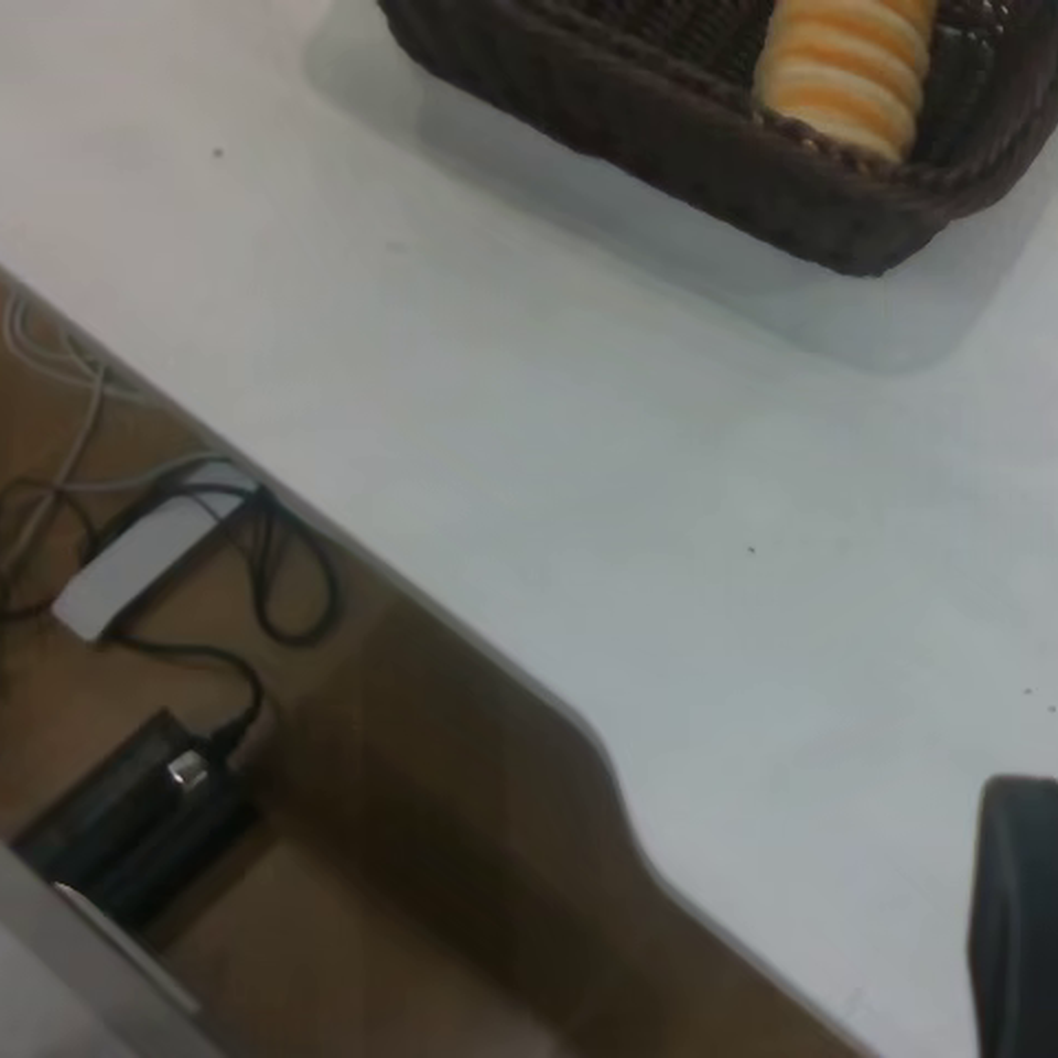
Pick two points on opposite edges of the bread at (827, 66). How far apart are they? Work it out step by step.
Physical size ≈ 6.0 cm
Edges: (763, 56), (922, 81)
Apparent size = √((922 − 763)² + (81 − 56)²) = 161 px
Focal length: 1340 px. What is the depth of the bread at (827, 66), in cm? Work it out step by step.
Distance = focal length × physical size / apparent size = 1340 × 6.0 / 161 = 49.9 cm
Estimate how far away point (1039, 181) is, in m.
0.549
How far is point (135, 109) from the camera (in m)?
0.544
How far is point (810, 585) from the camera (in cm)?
46.3
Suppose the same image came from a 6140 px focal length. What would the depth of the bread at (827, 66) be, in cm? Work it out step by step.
Distance = focal length × physical size / apparent size = 6140 × 6.0 / 161 = 228.8 cm
